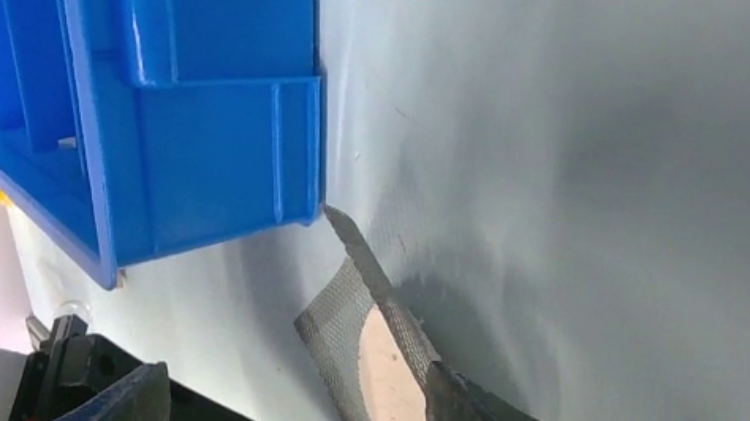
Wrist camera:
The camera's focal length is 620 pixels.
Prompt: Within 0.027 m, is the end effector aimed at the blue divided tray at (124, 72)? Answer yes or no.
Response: no

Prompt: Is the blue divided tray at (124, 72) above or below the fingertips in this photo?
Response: above

